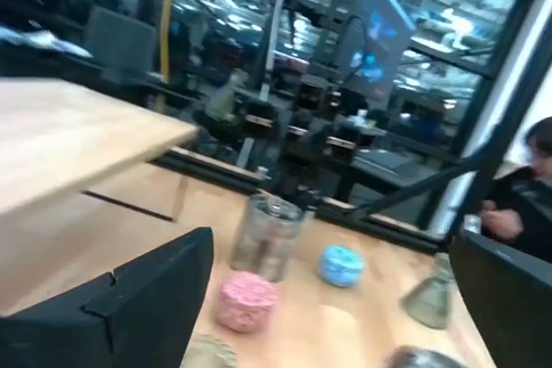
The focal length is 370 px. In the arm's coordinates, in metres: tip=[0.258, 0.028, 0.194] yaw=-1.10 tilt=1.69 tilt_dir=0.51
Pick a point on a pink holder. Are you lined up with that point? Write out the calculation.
Pink holder: at (249, 294)
Where the gripper would land if it went straight down: below the picture
Gap right in the picture ~ -0.006 m
Gap up in the picture ~ 0.232 m
Picture right, in the arm's axes = (cos(yaw), sin(yaw)) = (cos(-1.10), sin(-1.10)) = (0.454, -0.891)
Picture up, in the arm's axes = (-sin(yaw), cos(yaw)) = (0.891, 0.454)
Move = gap right * picture right + gap up * picture up = -0.006 * (0.454, -0.891) + 0.232 * (0.891, 0.454) = (0.204, 0.111) m
Goal = tip + move = (0.258, 0.028) + (0.204, 0.111) = (0.462, 0.139) m
Length of the move = sqrt(0.204**2 + 0.111**2) = 0.232 m
Lined up (within 0.02 m)? 0.232 >= 0.02, so no
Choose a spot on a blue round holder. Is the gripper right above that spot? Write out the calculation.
Blue round holder: at (342, 262)
Where the gripper would land if it went straight down: below the picture
Gap right in the picture ~ 0.110 m
Gap up in the picture ~ 0.375 m
Picture right, in the arm's axes = (cos(yaw), sin(yaw)) = (cos(-1.10), sin(-1.10)) = (0.454, -0.891)
Picture up, in the arm's axes = (-sin(yaw), cos(yaw)) = (0.891, 0.454)
Move = gap right * picture right + gap up * picture up = 0.110 * (0.454, -0.891) + 0.375 * (0.891, 0.454) = (0.384, 0.072) m
Goal = tip + move = (0.258, 0.028) + (0.384, 0.072) = (0.642, 0.100) m
Length of the move = sqrt(0.384**2 + 0.072**2) = 0.391 m
Lined up (within 0.02 m)? 0.391 >= 0.02, so no
